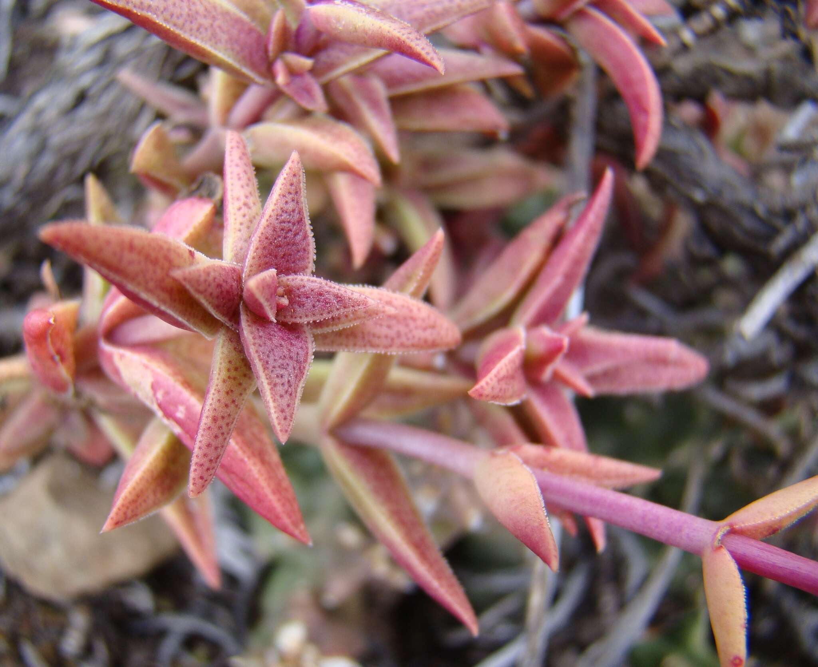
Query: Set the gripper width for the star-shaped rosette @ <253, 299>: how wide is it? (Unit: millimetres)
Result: about 28 mm
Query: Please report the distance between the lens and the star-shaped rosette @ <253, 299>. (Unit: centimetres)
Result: about 6.0 cm
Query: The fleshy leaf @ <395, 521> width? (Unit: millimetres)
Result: about 4 mm
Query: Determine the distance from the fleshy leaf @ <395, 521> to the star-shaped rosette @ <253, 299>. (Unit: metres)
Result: about 0.026 m
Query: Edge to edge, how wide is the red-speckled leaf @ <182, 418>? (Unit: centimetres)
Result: about 0.5 cm
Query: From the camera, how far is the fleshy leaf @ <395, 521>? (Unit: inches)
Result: about 3.0 in
